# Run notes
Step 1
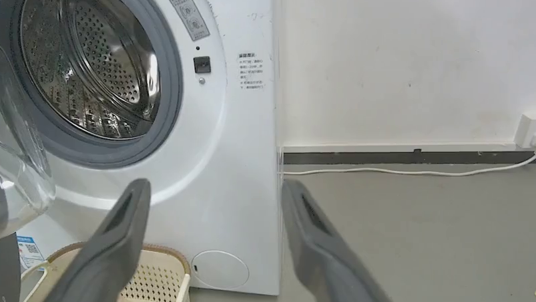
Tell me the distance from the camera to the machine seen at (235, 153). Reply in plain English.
From the viewpoint of this photo, the machine seen at (235, 153) is 48.8 centimeters away.

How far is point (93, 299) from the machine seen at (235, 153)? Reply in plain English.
The real-world distance between point (93, 299) and the machine seen at (235, 153) is approximately 42.3 centimeters.

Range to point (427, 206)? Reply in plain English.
As far as I can tell, point (427, 206) is 93.2 centimeters from the camera.

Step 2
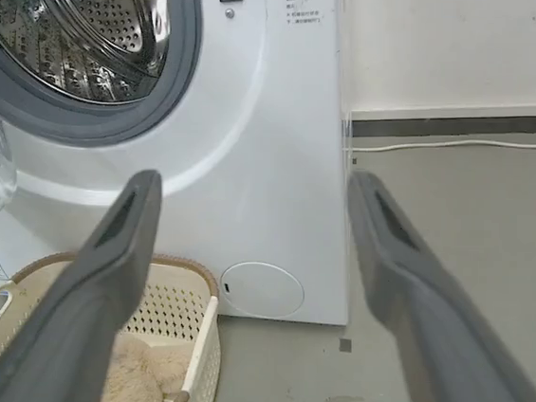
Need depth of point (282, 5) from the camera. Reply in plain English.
The distance between the camera and point (282, 5) comes out to 39.6 centimeters.

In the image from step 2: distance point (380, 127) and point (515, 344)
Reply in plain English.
The estimated distance from point (515, 344) to point (380, 127) is 56.3 centimeters.

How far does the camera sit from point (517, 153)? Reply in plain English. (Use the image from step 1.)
The distance from the camera to point (517, 153) is 105.5 centimeters.

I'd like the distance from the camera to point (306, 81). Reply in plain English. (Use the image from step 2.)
The depth at point (306, 81) is 43.7 centimeters.

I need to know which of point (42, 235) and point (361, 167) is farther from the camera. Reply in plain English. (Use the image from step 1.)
Comparing point (42, 235) with point (361, 167), the object at greater depth is point (361, 167).

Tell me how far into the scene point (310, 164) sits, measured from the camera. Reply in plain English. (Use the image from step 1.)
The distance between the lens and point (310, 164) is 113.1 centimeters.

